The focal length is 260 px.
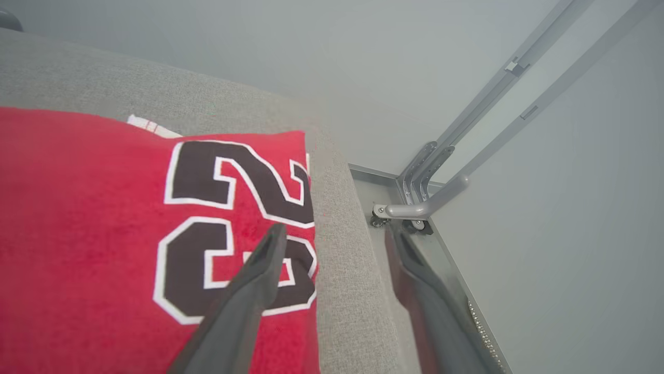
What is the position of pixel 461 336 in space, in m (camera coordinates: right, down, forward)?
(0.032, 0.032, 0.062)

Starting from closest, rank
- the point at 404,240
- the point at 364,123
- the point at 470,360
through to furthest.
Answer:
the point at 470,360 → the point at 404,240 → the point at 364,123

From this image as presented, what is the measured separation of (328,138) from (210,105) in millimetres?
142

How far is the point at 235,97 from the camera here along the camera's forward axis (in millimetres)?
313

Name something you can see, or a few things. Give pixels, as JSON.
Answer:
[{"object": "garment", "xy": [78, 234]}]

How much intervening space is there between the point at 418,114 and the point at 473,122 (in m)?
0.138

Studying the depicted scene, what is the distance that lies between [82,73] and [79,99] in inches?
1.82

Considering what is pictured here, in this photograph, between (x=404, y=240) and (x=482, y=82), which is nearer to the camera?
(x=404, y=240)

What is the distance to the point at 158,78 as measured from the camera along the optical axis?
0.279m

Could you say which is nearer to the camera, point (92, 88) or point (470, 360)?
point (470, 360)

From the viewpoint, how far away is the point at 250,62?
0.539 m

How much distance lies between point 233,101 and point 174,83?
0.065m

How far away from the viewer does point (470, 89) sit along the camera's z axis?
0.642 metres

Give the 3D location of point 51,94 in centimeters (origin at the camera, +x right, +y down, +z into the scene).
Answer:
(-24.0, -9.6, 20.7)

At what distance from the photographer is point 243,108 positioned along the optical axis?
305 mm

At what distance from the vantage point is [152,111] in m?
0.243

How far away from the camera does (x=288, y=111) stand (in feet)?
1.117

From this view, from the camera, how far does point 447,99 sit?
2.170 ft
